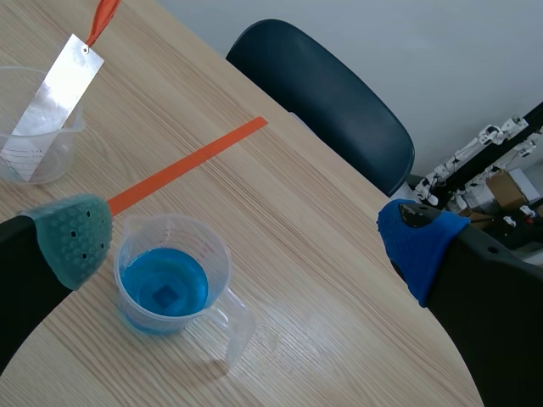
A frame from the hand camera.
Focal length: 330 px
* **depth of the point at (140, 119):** 45.4 centimetres
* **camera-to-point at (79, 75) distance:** 31.2 centimetres
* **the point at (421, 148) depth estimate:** 168.2 centimetres
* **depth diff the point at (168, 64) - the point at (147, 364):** 24.8 centimetres
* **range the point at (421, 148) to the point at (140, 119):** 154.3 centimetres
